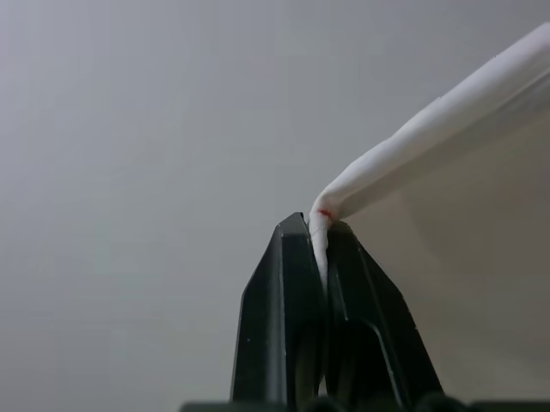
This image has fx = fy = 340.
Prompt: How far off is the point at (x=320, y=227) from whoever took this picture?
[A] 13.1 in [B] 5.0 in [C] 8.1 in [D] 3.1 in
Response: [D] 3.1 in

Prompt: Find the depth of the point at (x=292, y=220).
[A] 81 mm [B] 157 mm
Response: [A] 81 mm

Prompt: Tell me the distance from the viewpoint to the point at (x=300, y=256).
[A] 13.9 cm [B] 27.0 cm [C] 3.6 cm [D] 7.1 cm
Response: [D] 7.1 cm

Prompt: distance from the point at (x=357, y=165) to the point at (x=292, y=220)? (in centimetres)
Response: 2.0 cm

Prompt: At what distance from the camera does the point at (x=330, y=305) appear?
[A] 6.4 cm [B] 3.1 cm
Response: [A] 6.4 cm

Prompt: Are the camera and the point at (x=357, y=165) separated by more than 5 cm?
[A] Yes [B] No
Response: [A] Yes

